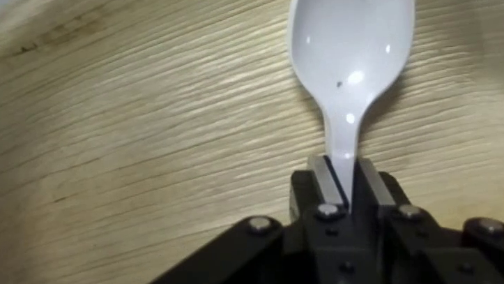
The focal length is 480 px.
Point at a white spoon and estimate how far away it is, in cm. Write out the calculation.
Position in the image: (353, 13)
Edges: (288, 35), (401, 71)
Span in pixels = √((401 - 288)² + (71 - 35)²) = 119 px
True span ≈ 3.8 cm
Distance = focal length · true span / span in pixels = 480 · 3.8 / 119 = 15.3 cm
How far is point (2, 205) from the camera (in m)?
0.163
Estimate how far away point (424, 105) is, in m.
0.158
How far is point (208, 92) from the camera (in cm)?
16.2
